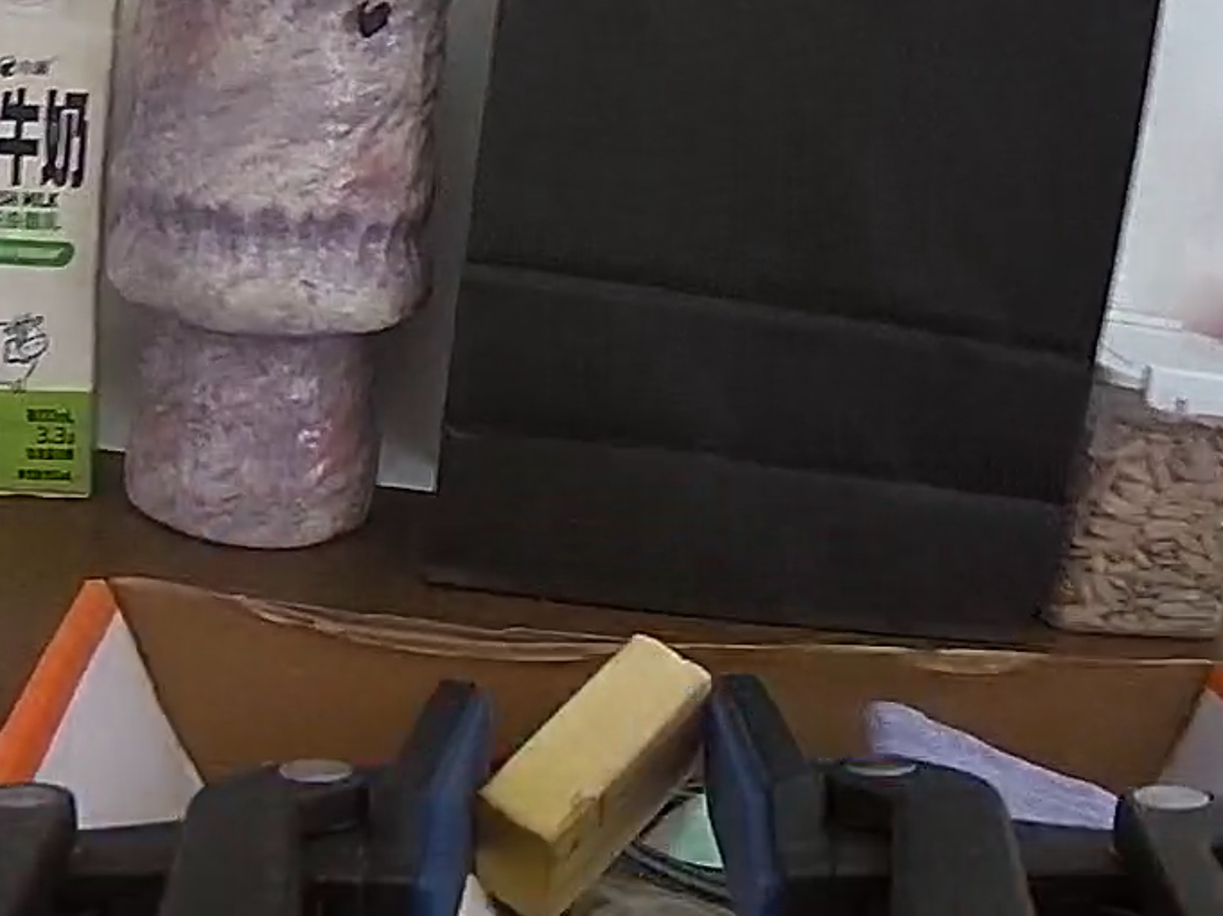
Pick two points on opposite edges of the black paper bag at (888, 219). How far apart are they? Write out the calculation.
Actual size: about 25.3 cm
Edges: (480, 161), (1116, 252)
Size in pixels = sqrt((1116 - 480)^2 + (252 - 161)^2) = 642 px
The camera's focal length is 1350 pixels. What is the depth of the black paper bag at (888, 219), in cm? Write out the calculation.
Depth = focal length * actual size / size in pixels = 1350 * 25.3 / 642 = 53.2 cm
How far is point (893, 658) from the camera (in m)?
0.367
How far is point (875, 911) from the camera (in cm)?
9.9
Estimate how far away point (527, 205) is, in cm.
50.7
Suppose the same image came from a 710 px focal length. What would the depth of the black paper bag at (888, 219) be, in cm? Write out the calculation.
Depth = focal length * actual size / size in pixels = 710 * 25.3 / 642 = 28.0 cm
